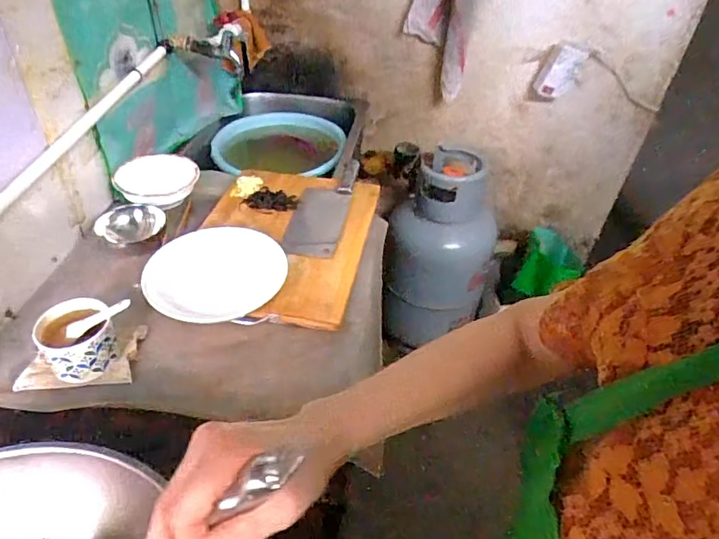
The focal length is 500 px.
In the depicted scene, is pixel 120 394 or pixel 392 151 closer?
pixel 120 394

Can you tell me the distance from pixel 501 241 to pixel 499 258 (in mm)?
57

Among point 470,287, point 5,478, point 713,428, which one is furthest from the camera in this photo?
point 470,287

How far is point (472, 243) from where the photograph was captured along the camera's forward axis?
1.49 m

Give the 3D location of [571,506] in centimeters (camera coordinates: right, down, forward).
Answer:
(8.9, 10.1, 22.2)

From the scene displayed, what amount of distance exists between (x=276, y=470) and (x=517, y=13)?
1361 millimetres

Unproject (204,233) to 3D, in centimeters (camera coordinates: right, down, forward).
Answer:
(-24.3, -5.6, 77.3)

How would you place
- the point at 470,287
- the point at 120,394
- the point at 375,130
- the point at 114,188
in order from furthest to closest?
the point at 470,287, the point at 375,130, the point at 114,188, the point at 120,394

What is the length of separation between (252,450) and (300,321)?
0.42m

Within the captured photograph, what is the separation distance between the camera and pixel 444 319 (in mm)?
1588

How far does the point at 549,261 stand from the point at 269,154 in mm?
961

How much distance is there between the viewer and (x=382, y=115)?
55.08 inches

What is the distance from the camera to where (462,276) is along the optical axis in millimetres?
1537

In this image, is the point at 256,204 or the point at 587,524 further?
the point at 256,204

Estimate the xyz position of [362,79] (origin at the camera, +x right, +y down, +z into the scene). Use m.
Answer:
(0.005, -0.530, 1.408)

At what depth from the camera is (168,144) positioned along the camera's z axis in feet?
3.65

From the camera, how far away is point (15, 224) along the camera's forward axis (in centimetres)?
71.8

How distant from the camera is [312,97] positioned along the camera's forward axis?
140.1 cm

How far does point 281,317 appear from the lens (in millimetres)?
705

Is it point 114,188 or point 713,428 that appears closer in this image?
point 713,428

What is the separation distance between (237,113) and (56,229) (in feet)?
2.16

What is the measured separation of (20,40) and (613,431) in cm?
79.5

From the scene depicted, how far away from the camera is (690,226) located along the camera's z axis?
235 millimetres
